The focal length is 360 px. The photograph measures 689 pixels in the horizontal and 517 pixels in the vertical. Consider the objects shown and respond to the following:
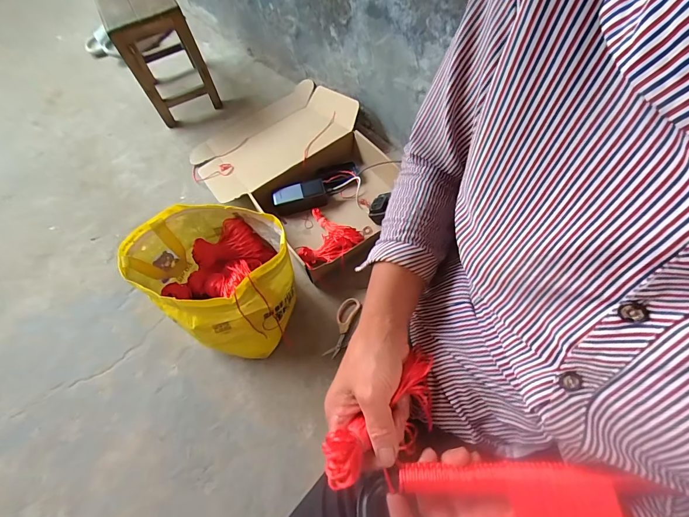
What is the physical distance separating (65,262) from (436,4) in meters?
1.01

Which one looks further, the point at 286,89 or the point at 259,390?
the point at 286,89

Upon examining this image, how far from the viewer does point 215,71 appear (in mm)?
1170

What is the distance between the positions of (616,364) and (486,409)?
0.14 m

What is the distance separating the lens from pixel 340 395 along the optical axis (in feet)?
1.04

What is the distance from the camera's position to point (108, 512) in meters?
0.64

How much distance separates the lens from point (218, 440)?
0.69 metres

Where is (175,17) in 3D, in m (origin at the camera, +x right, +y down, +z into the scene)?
(-0.422, -0.603, 0.902)

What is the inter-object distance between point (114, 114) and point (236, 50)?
1.424 feet

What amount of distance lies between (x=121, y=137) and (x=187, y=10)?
59.1 centimetres

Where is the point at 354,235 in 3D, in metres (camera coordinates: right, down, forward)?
(0.022, -0.053, 0.825)

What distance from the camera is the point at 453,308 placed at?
0.38m

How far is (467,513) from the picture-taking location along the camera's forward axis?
313mm

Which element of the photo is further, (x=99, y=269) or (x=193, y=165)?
(x=193, y=165)

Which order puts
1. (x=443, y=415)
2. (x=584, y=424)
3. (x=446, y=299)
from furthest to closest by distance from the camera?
(x=446, y=299), (x=443, y=415), (x=584, y=424)

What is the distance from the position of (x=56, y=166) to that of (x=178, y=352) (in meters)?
0.80

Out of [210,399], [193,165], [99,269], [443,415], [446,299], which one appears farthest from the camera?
[193,165]

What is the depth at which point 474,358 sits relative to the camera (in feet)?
1.15

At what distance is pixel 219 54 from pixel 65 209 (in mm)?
685

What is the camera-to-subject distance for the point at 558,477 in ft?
0.98

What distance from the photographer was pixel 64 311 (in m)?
0.83

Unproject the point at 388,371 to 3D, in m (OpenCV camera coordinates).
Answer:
(0.039, 0.098, 0.314)

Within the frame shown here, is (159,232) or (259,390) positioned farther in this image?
(259,390)
